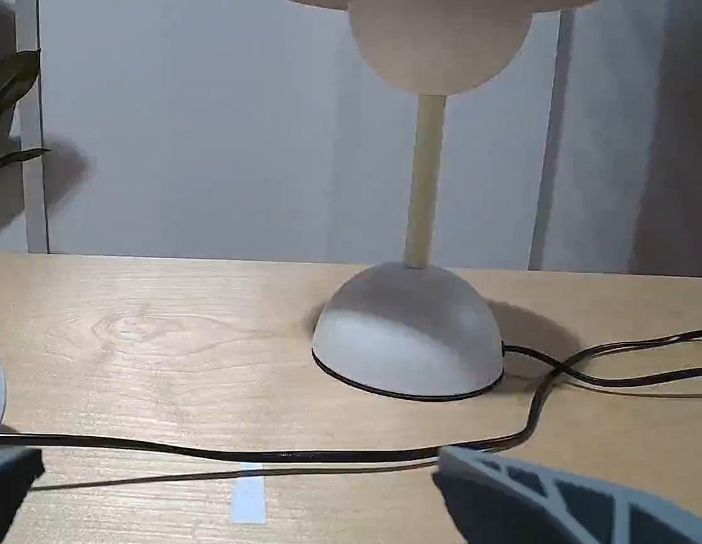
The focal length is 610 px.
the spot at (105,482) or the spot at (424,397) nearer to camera spot at (105,482)
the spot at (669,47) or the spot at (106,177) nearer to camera spot at (106,177)
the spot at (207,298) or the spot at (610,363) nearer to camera spot at (610,363)
